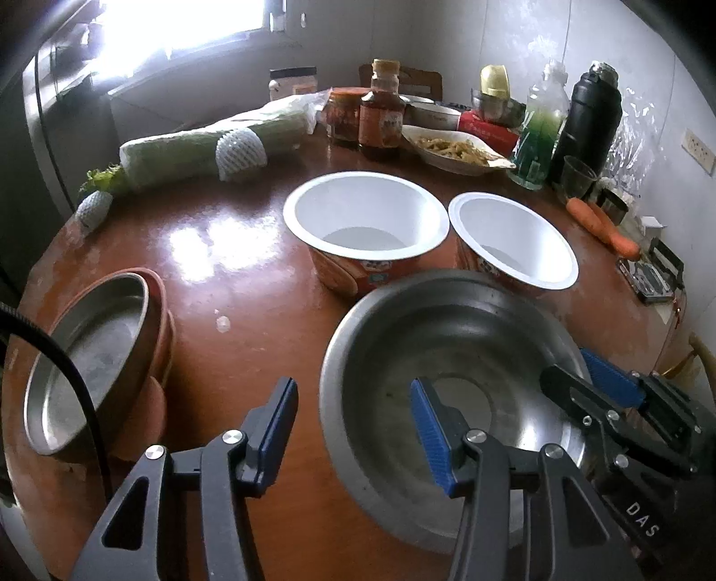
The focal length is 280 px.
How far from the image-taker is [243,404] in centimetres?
14.3

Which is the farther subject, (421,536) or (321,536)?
(321,536)

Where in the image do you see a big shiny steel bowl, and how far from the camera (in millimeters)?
(452, 339), 160 millimeters

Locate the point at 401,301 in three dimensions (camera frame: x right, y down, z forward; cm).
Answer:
(2.4, -0.6, 14.1)

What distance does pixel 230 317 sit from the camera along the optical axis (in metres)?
0.178

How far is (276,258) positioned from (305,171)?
0.566 feet

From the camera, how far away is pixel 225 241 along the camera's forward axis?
22.7cm

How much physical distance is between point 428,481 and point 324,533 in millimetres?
60

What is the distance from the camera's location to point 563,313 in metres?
0.196

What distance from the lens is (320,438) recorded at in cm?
13.5

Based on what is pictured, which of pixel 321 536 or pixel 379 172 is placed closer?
pixel 321 536

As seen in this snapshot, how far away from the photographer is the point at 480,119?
1.241 feet

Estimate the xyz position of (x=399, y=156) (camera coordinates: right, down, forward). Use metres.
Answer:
(0.067, -0.238, 0.367)

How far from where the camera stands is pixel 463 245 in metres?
0.168

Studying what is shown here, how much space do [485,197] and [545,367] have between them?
0.142 metres

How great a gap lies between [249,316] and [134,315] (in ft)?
0.279

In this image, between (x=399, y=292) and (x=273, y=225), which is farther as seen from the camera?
(x=273, y=225)

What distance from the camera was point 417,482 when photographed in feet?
0.386
